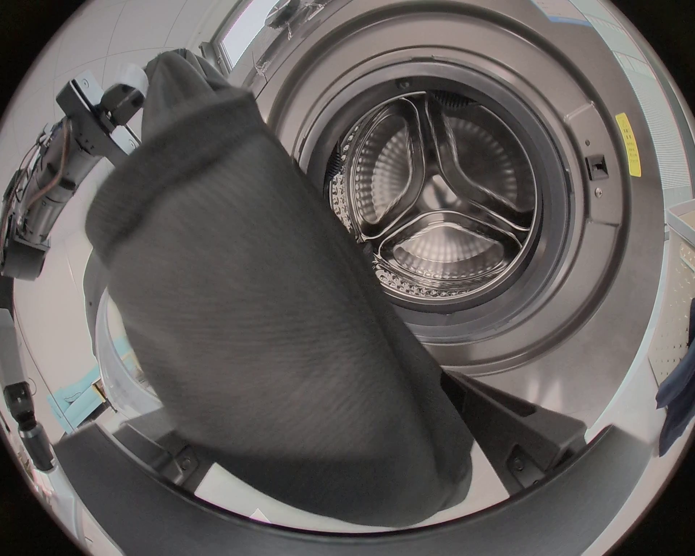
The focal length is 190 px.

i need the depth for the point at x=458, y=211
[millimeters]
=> Close to 384 millimetres.
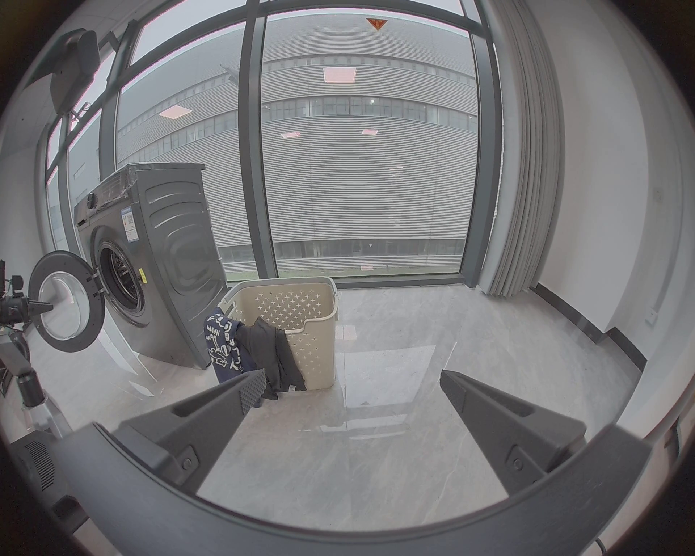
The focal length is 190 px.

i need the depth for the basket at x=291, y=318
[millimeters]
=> It's about 750 millimetres away.
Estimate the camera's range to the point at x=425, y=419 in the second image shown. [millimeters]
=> 510 millimetres from the camera.
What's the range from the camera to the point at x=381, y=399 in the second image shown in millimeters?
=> The camera is 592 millimetres from the point at x=381, y=399 in the second image shown.
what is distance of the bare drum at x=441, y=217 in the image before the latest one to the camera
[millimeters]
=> 415 millimetres or so.
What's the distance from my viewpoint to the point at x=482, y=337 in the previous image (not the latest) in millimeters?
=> About 188 millimetres from the camera.
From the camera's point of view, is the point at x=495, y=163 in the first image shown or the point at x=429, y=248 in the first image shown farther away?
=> The point at x=429, y=248 in the first image shown, it's more distant.
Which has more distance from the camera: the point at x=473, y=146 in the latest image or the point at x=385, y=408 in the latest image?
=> I'd go with the point at x=473, y=146 in the latest image.
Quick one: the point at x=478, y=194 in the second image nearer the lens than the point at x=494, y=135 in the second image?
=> No.
